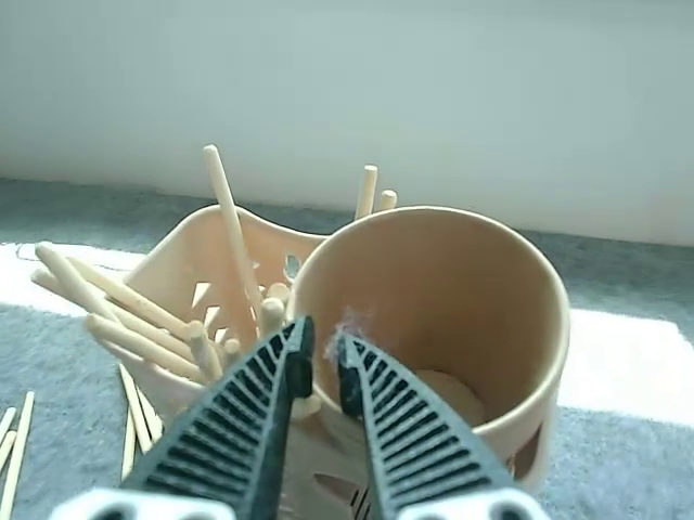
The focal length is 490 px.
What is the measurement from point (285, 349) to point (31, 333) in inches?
9.42

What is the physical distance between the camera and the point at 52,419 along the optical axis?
0.250m

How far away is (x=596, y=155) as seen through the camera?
1.554 ft

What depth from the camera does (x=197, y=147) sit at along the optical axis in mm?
480

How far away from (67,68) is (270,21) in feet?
0.707

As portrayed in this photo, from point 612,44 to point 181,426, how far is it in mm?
474

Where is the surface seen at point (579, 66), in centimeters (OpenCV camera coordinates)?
(19.8, -17.5, 44.3)

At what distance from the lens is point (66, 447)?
0.241 m

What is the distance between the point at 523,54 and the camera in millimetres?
442

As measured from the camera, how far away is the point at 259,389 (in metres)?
0.103

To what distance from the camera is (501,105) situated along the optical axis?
47.4 centimetres

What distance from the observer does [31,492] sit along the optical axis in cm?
22.6

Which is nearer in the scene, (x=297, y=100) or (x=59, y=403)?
(x=59, y=403)

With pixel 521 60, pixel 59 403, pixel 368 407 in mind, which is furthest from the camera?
pixel 521 60

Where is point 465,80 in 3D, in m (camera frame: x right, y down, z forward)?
(0.100, -0.170, 0.464)

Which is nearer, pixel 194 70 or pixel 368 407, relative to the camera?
pixel 368 407

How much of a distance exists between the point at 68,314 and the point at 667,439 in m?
0.348

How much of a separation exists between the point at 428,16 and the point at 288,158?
180 mm

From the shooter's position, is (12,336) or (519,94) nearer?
(12,336)

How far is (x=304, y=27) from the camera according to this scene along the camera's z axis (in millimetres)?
449

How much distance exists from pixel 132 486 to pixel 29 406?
0.734ft

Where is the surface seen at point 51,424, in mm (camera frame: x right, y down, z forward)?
(-157, 83, 249)

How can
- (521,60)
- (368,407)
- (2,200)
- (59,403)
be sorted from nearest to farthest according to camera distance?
(368,407)
(59,403)
(2,200)
(521,60)
